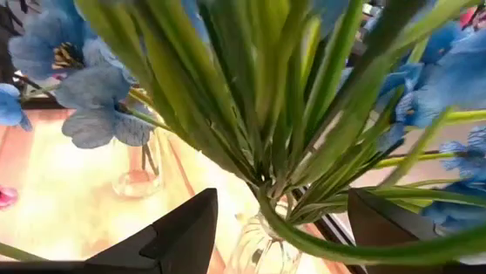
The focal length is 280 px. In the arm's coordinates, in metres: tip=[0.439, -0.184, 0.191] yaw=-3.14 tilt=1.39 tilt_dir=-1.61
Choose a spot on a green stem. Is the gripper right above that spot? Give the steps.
Green stem: pixel (10, 252)
Spot straight below the gripper: (290, 202)
Offset right in the image ≈ -0.208 m
Offset up in the image ≈ 0.091 m (as if seen from straight overhead; perspective puts the point's pixel below the landing spot)
Image right, in the arm's axes = (cos(yaw), sin(yaw)) = (cos(-3.14), sin(-3.14)) = (-1.000, -0.002)
Image up, in the arm's axes = (-sin(yaw), cos(yaw)) = (0.002, -1.000)
Move = offset right × image right + offset up × image up = -0.208 × (-1.000, -0.002) + 0.091 × (0.002, -1.000) = (0.208, -0.091) m
Goal = tip + move = (0.439, -0.184) + (0.208, -0.091) = (0.647, -0.275) m
Length of the move = √(0.208² + (-0.091)²) = 0.227 m
Lined up (within 0.02 m)? 0.227 ≥ 0.02, so no
